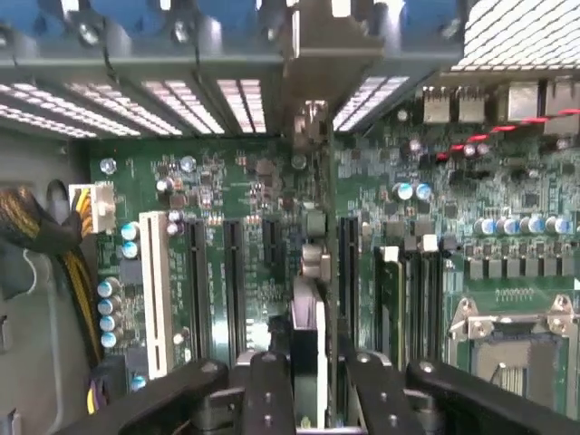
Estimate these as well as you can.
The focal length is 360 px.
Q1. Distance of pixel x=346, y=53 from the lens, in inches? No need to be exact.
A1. 3 in

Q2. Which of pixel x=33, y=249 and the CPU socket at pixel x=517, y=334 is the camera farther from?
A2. the CPU socket at pixel x=517, y=334

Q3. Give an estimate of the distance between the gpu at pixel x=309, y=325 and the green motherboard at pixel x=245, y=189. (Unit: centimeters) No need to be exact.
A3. 9 cm

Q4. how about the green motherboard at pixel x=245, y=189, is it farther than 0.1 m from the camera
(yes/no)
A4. yes

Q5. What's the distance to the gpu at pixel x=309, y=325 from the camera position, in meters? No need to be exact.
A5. 0.12 m

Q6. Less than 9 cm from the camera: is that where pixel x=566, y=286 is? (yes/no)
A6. no

